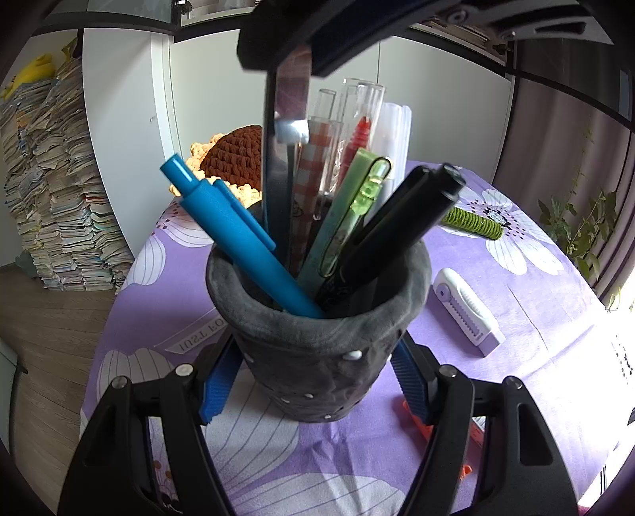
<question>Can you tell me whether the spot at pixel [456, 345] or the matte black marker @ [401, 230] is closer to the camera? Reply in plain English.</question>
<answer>The matte black marker @ [401, 230] is closer.</answer>
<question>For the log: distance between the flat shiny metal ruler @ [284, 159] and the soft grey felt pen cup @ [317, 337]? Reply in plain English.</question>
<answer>~55 mm</answer>
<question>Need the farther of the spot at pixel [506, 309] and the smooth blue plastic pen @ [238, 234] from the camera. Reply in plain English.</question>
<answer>The spot at pixel [506, 309] is farther.</answer>
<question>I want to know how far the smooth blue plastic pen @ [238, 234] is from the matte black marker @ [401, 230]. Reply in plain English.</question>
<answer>I'd say 41 mm.</answer>
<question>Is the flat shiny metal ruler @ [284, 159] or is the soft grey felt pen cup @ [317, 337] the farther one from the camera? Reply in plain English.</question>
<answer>Looks like the flat shiny metal ruler.</answer>
